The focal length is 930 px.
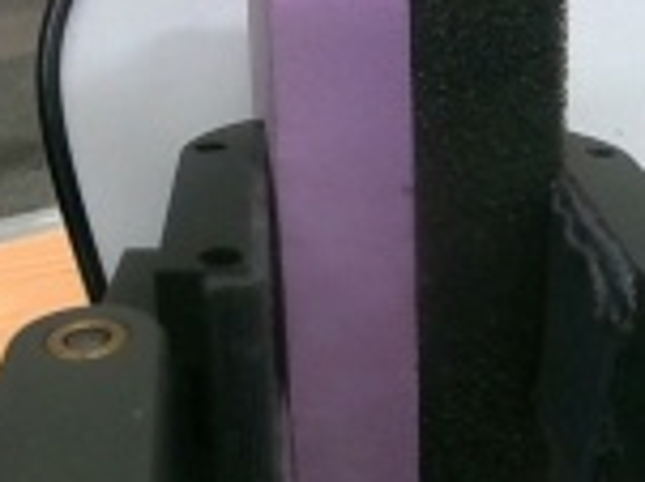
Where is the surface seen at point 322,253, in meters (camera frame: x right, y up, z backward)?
(0.000, -0.002, -0.101)

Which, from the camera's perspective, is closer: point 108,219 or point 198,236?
point 198,236

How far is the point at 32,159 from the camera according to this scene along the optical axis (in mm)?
1357

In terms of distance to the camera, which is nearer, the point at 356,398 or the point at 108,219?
the point at 356,398

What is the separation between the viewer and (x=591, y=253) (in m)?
0.092

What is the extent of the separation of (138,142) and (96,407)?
8.1cm

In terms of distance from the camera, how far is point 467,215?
0.333ft

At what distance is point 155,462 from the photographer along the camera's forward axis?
6.4cm

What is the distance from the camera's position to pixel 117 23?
141 millimetres

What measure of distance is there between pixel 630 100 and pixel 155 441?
125mm

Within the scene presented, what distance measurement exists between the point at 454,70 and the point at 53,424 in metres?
0.056

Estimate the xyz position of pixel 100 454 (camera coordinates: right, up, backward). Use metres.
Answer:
(-0.016, -0.015, -0.064)

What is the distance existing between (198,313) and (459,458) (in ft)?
0.130

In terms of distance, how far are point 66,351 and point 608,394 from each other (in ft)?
0.160

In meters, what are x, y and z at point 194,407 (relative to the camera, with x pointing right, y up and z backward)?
(-0.012, -0.015, -0.085)

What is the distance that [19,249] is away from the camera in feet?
1.463

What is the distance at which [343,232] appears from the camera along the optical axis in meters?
0.101

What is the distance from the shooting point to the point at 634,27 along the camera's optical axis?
0.163 m

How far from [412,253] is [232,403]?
0.029 m

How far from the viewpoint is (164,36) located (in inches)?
5.62
